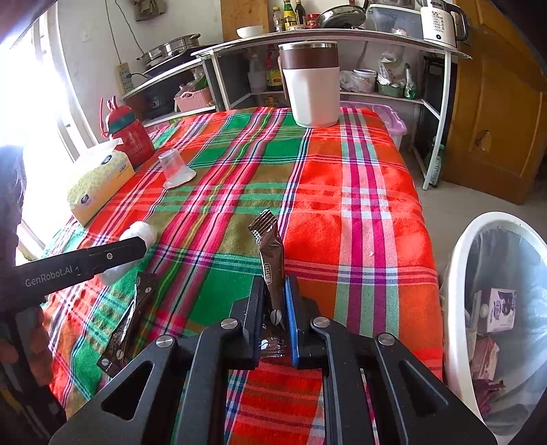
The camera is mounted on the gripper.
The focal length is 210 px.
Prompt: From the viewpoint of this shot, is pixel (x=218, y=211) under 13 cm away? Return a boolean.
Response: False

